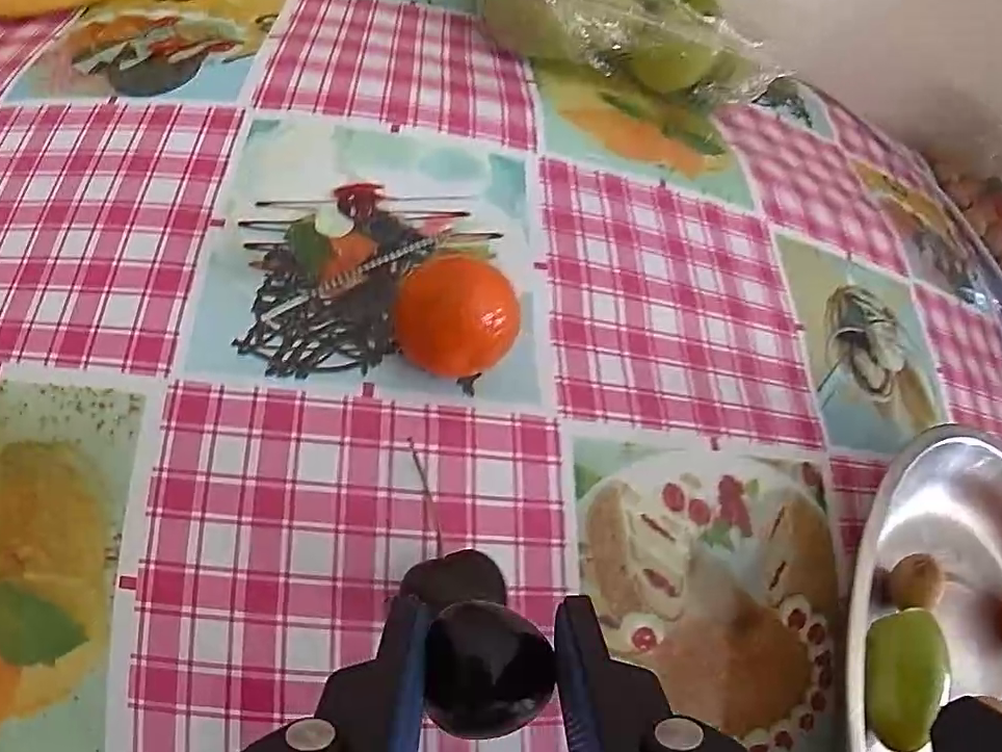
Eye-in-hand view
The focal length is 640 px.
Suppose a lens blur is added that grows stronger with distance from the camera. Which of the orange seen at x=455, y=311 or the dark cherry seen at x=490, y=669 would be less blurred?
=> the dark cherry
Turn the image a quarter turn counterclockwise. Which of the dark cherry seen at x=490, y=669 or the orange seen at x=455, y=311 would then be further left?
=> the orange
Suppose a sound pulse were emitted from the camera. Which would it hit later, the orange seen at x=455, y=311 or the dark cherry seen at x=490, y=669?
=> the orange
